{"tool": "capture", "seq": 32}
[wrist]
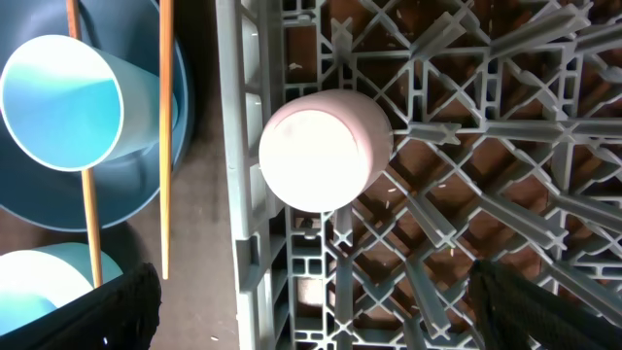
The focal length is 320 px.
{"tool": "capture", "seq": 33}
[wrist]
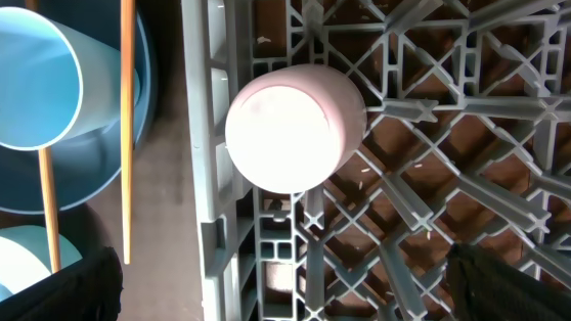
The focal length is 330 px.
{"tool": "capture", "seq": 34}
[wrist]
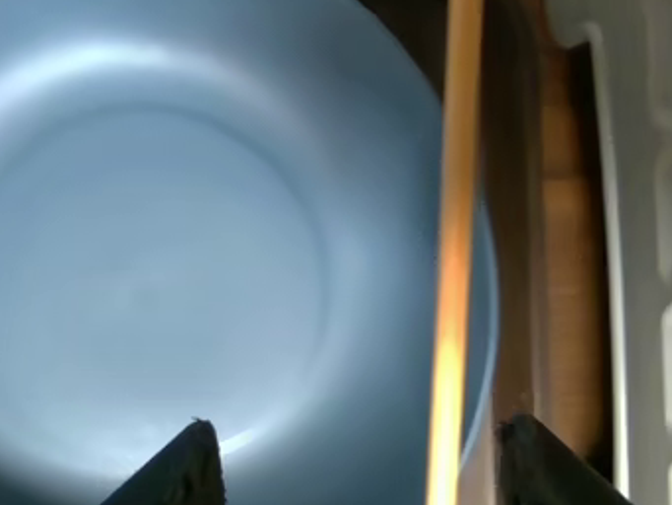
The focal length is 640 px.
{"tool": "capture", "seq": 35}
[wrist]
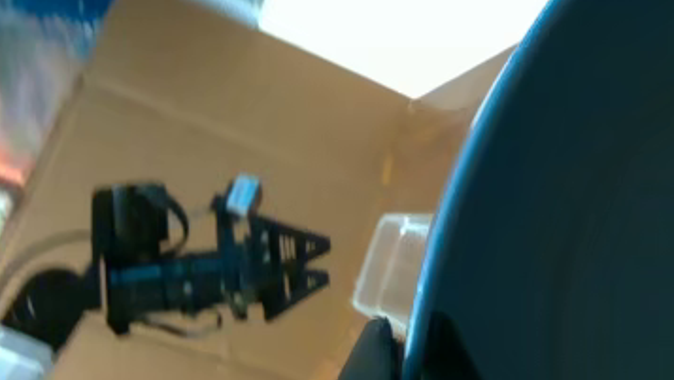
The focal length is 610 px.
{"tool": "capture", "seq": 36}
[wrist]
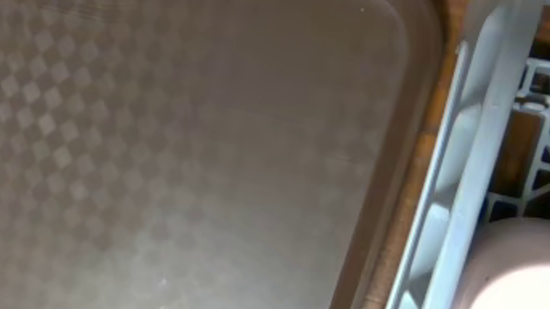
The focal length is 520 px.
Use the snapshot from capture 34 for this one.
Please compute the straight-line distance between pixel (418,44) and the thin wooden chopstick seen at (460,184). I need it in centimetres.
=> About 7.4 cm.
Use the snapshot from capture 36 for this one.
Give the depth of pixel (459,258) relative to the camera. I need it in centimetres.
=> About 19.0 cm.
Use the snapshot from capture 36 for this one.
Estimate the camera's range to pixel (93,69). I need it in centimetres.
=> About 32.4 cm.
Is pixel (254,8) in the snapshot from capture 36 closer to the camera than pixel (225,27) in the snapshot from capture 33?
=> No.
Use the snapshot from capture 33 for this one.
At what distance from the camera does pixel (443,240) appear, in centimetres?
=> About 25.7 cm.
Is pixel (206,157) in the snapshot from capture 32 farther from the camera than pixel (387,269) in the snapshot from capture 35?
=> No.
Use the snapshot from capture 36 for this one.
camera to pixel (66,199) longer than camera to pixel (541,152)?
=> Yes.
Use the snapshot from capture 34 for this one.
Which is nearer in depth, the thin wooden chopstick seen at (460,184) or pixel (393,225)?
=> The thin wooden chopstick seen at (460,184).
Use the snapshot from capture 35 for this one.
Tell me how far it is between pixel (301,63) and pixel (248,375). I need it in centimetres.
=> About 59.3 cm.
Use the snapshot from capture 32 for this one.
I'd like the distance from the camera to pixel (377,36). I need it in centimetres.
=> About 22.7 cm.
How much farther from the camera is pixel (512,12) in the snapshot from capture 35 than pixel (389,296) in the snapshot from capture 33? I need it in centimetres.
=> 53.1 cm.
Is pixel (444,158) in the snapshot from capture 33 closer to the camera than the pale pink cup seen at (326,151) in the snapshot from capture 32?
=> No.
